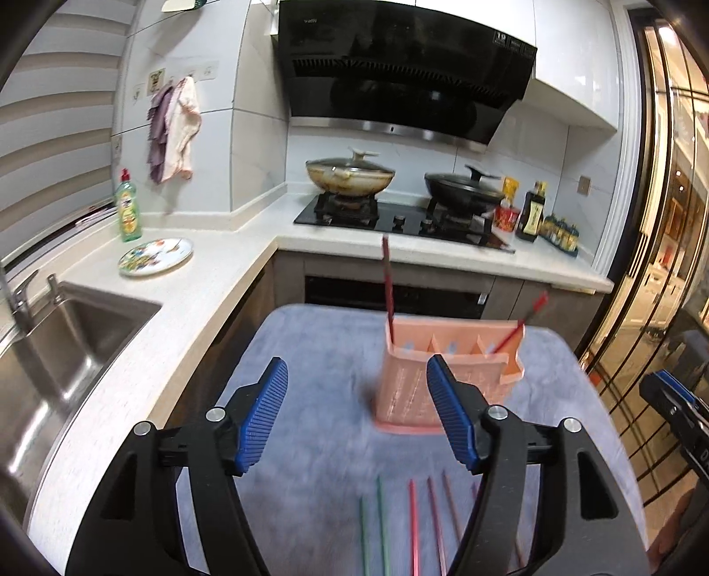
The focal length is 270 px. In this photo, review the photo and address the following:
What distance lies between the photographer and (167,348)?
1.029ft

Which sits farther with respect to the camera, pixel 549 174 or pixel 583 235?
pixel 549 174

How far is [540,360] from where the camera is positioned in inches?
17.81

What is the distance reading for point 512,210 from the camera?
1.073 m

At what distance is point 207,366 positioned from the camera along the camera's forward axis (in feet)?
1.321

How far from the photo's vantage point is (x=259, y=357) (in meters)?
0.426

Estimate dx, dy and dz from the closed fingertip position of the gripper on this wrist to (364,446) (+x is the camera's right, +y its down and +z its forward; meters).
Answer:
(0.011, 0.168, 0.175)

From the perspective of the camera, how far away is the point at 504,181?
3.755 feet

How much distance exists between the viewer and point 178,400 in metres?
0.312

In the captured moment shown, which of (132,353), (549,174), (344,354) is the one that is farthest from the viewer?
(549,174)

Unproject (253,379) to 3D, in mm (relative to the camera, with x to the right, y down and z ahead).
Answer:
(-157, 143, 383)

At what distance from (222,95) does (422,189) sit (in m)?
0.963

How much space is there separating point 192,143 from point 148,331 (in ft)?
1.838

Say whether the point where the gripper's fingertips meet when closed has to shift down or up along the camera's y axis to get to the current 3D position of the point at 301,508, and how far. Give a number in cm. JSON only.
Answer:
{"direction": "down", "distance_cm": 21.0}

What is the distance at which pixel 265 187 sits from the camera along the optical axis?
0.945 meters

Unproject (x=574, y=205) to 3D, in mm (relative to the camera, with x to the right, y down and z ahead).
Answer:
(1120, -421, 1017)

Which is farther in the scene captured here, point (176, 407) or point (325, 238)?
point (325, 238)

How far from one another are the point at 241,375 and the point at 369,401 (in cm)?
20.2

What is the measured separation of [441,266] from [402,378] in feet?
1.785

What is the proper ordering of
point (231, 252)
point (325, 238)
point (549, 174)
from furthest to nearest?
point (549, 174)
point (325, 238)
point (231, 252)

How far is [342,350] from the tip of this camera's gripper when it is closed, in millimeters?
340

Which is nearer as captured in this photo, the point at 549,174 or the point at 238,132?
the point at 238,132

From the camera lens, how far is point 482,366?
0.262m

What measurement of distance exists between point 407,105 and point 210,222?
34.30 inches

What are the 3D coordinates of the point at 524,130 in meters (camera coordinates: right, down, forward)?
(0.853, -0.793, 1.012)

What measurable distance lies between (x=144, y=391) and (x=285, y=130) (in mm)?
1158

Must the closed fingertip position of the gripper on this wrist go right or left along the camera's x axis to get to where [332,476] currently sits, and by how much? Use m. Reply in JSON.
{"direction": "left", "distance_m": 0.027}
